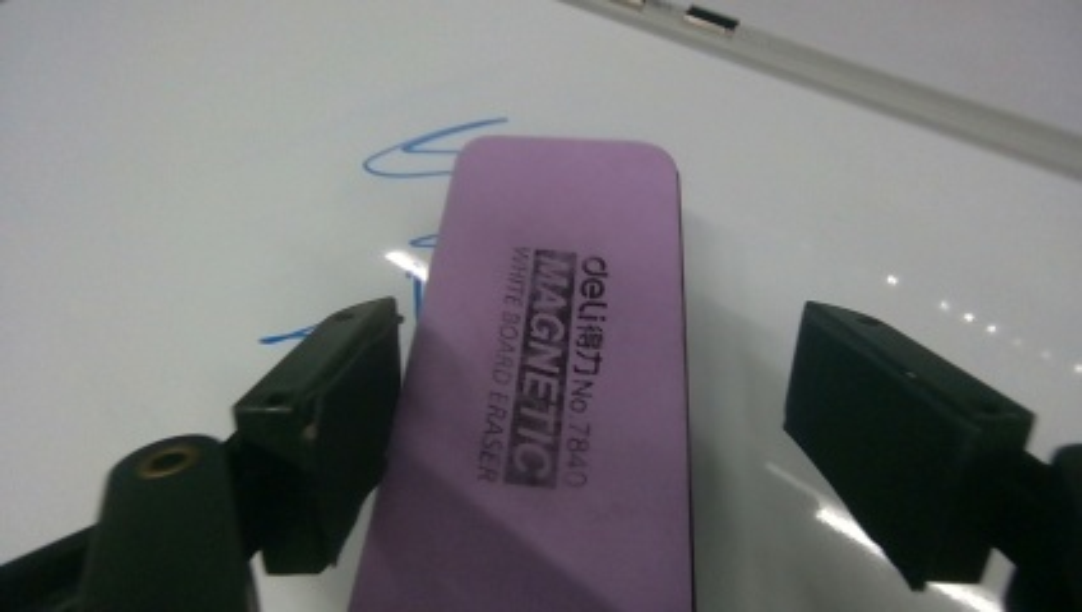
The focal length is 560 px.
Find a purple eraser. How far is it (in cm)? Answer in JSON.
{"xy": [532, 516], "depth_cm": 7.8}
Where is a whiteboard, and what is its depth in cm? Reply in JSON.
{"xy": [236, 133], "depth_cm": 17.3}
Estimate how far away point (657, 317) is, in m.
0.104
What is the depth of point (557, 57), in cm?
18.6
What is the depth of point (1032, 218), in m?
0.148
